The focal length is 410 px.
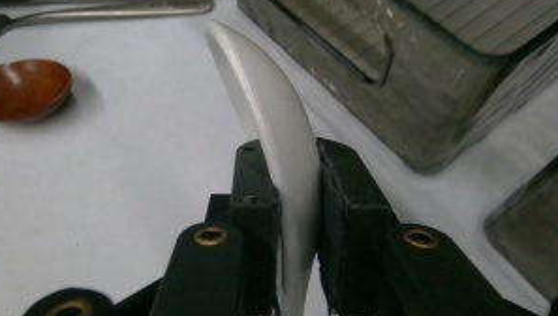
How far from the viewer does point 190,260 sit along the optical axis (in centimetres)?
6.3

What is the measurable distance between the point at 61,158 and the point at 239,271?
0.170 metres

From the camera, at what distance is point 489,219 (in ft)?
0.540

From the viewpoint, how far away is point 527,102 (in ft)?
0.637

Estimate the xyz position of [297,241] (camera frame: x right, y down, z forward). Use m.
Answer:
(0.004, 0.017, 0.086)

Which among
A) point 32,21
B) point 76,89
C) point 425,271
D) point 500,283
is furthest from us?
point 32,21

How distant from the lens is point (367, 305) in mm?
78

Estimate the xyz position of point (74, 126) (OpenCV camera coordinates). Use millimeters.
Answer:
(-107, -16, 204)

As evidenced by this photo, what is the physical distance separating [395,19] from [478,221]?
91 millimetres

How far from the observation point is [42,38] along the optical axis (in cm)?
23.6

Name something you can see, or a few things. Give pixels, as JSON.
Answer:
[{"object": "white spoon", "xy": [273, 130]}]

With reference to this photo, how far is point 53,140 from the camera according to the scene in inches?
7.91

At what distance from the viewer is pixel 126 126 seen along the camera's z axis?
202 mm

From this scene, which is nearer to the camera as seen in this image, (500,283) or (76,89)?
(500,283)

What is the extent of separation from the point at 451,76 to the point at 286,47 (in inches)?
4.06

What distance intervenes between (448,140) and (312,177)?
87 mm

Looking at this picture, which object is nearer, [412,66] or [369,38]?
[412,66]

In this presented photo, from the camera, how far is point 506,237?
0.156 meters
